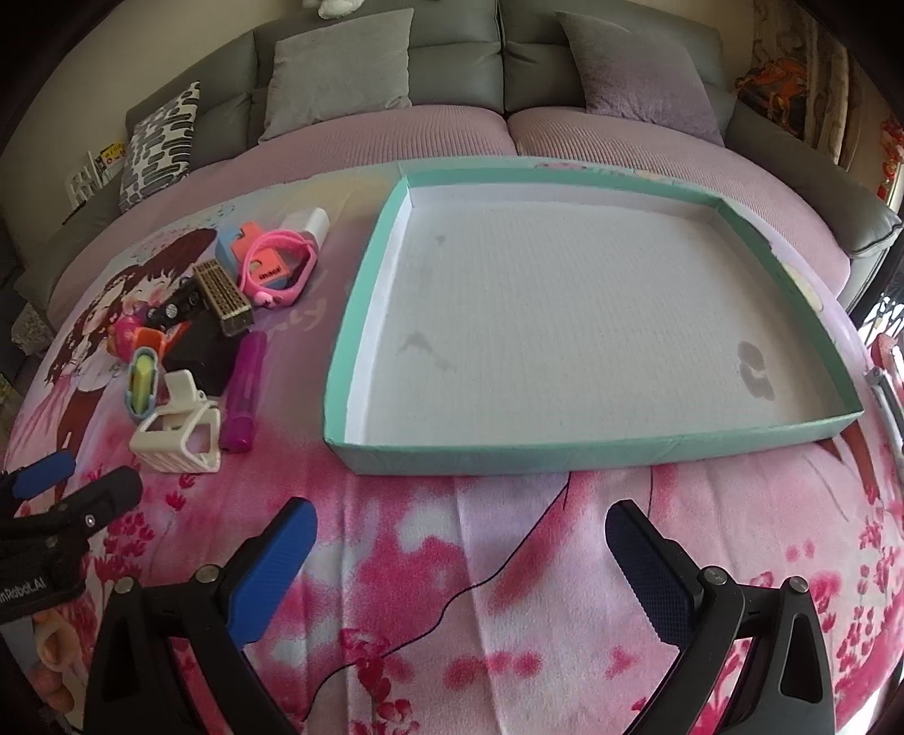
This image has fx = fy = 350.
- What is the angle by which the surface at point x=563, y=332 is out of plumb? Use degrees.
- approximately 88°
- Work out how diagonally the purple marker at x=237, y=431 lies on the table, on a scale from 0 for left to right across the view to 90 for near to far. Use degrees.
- approximately 80°
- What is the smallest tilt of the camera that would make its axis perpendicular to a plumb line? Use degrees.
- approximately 51°
